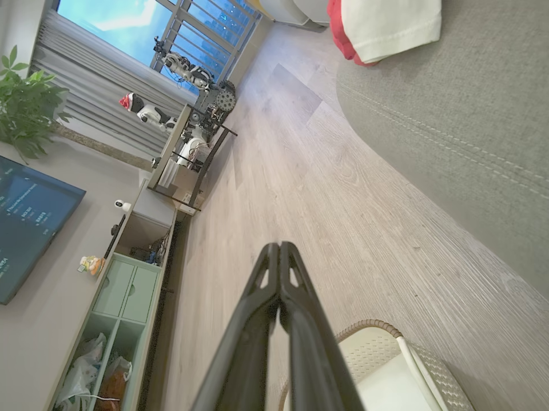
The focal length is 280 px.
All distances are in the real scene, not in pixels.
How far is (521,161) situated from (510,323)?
1.230 ft

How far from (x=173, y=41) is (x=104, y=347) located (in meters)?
3.347

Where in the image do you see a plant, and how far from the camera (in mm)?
(15,108), 2688 mm

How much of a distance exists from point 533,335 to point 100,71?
162.70 inches

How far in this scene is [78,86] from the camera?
330.3 centimetres

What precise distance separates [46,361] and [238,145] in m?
1.755

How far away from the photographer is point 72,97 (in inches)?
131.07

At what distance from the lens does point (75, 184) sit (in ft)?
8.431

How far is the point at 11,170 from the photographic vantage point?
226.0 centimetres

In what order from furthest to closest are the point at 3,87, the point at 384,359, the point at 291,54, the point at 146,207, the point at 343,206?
1. the point at 3,87
2. the point at 146,207
3. the point at 291,54
4. the point at 343,206
5. the point at 384,359

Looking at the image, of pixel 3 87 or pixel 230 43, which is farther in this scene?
pixel 230 43

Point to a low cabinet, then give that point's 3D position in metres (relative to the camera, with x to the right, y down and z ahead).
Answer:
(123, 297), at (-0.859, 0.526, 1.641)

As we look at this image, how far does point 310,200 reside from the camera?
40.22 inches

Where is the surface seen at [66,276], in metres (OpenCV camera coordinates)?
(-1.384, 0.476, 1.906)

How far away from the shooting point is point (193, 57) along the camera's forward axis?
3.540 m

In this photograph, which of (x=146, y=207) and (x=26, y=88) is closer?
(x=146, y=207)

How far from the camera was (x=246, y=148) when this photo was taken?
202.5cm

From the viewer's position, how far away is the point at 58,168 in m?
2.611

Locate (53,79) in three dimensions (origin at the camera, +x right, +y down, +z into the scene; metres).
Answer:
(-2.498, -1.434, 3.206)
